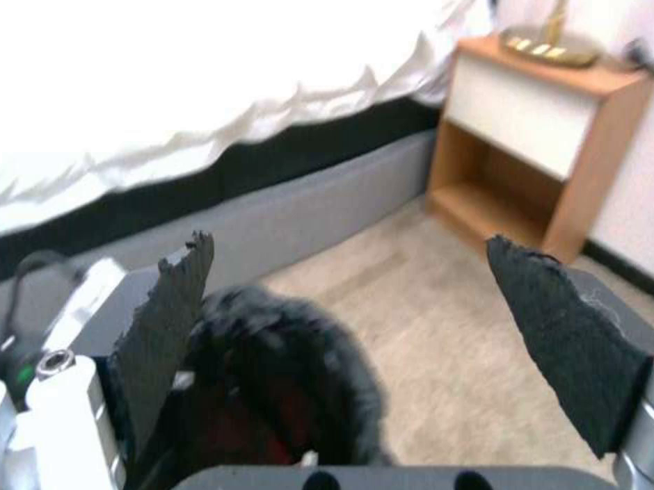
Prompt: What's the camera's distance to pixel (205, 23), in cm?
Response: Approximately 61.7cm

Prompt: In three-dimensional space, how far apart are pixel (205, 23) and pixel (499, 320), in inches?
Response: Approximately 34.1in

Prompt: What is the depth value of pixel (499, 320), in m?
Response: Approximately 0.903m

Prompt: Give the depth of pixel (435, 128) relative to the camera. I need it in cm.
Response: Approximately 117.8cm

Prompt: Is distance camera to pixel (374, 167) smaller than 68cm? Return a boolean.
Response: False

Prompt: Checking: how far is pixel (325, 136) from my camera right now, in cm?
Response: Approximately 91.7cm

